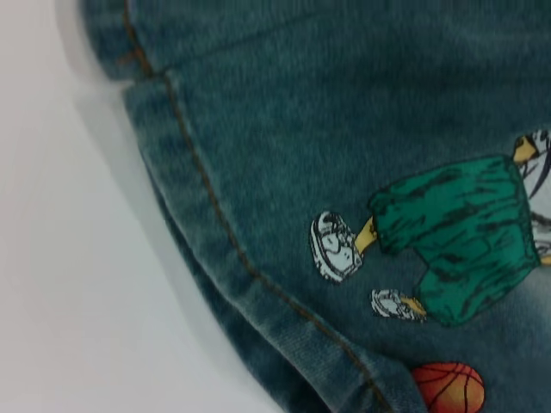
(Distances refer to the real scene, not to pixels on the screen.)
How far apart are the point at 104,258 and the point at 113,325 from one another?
0.022m

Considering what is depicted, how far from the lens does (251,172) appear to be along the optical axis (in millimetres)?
185

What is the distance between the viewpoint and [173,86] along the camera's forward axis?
17.6cm

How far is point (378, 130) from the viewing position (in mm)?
194

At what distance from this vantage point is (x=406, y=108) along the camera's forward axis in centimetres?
19.4

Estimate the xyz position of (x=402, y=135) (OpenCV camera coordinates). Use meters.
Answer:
(0.049, -0.027, 0.195)

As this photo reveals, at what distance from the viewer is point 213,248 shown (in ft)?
0.600

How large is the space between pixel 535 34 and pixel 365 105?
68mm

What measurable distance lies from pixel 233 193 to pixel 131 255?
40 millimetres

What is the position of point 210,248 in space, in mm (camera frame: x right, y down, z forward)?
(-21, 14, 183)

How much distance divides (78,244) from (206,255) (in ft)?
0.136

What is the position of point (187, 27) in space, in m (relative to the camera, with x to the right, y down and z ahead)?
(-0.027, -0.061, 0.176)

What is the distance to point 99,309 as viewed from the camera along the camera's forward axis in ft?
0.559

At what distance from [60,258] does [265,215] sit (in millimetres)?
69

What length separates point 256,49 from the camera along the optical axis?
0.597 feet

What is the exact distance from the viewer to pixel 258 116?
0.610ft

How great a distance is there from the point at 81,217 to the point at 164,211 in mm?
26

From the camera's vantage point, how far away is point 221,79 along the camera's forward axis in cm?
18.0
